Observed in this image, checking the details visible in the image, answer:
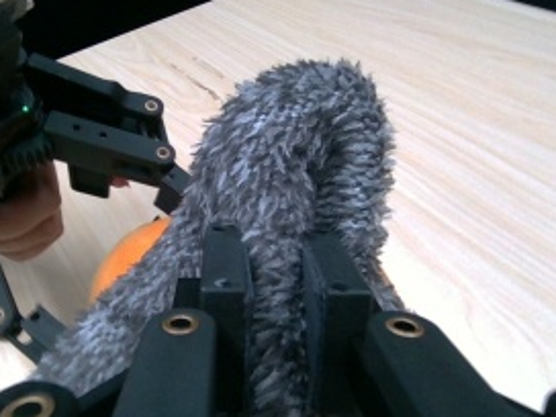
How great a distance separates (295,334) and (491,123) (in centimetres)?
33.3

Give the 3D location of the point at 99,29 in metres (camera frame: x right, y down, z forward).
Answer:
(-0.235, -0.236, 0.564)

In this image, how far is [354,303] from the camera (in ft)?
0.238

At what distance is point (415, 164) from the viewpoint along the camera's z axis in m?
0.333

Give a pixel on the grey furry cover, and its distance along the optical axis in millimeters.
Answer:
(291, 150), 93 millimeters

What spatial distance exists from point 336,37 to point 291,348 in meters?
0.445

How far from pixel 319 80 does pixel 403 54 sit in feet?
1.250

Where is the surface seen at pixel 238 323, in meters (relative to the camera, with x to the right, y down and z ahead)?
(-0.007, 0.019, 0.071)

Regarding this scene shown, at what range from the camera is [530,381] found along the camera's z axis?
0.728 ft

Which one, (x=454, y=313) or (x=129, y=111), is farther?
(x=454, y=313)

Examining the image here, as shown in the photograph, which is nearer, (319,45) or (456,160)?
(456,160)

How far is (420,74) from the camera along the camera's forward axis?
1.371 ft

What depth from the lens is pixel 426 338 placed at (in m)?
0.068

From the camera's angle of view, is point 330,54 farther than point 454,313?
Yes

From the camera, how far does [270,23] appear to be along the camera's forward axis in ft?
1.673

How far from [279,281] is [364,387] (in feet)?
0.080

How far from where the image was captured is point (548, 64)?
42.0 centimetres

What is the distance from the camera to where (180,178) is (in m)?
0.166
